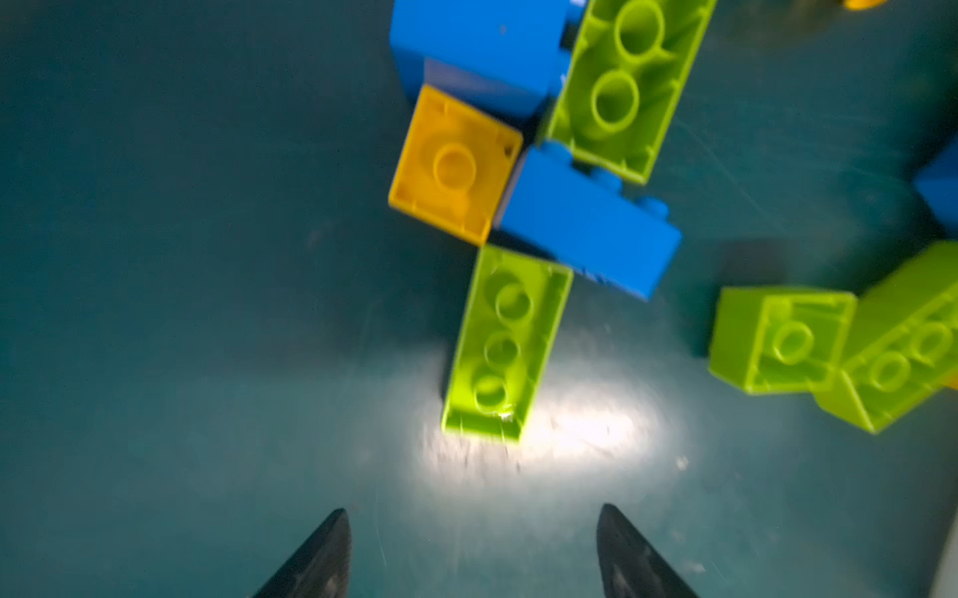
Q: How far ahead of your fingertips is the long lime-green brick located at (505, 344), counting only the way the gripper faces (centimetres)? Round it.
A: 4 centimetres.
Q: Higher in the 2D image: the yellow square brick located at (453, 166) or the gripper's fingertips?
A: The yellow square brick located at (453, 166).
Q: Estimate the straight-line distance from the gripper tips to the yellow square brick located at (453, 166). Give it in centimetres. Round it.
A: 10 centimetres.
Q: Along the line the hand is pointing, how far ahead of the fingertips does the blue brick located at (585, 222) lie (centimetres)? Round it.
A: 3 centimetres.
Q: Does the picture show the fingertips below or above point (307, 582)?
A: Above.
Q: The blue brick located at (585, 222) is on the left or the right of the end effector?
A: Right.
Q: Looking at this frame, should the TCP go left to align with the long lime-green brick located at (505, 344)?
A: Nope.
